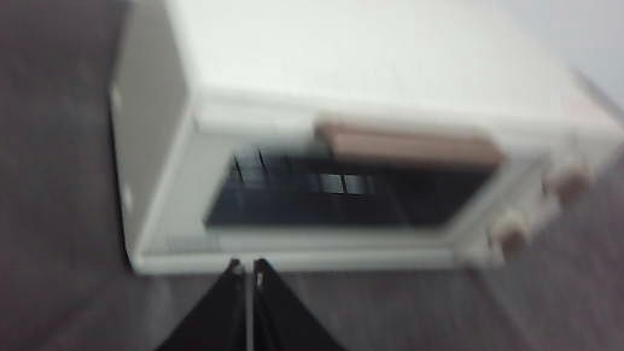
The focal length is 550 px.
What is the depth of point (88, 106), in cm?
54.6
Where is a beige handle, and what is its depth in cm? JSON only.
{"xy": [355, 141], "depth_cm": 31.7}
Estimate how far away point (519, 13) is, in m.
0.853
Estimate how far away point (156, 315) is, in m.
0.405
